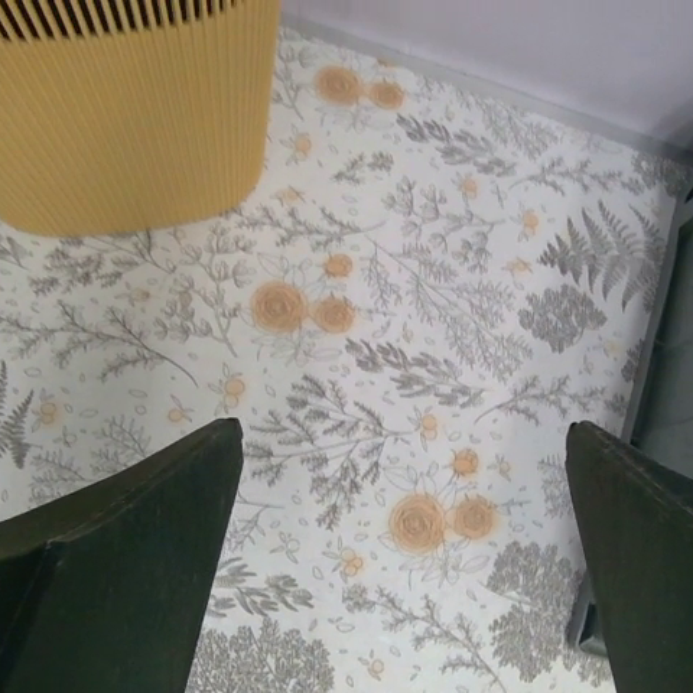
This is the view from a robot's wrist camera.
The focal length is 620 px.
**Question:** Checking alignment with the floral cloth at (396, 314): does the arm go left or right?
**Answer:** Left

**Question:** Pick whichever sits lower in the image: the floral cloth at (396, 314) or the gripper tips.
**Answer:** The gripper tips

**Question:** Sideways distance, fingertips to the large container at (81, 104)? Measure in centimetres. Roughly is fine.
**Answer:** Left: 16 cm

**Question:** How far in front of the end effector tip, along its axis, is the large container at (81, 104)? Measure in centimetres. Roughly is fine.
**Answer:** Roughly 20 cm

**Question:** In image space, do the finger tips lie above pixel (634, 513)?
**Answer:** Yes

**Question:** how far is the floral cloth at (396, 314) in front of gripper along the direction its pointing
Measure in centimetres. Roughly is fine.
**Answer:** Roughly 24 cm

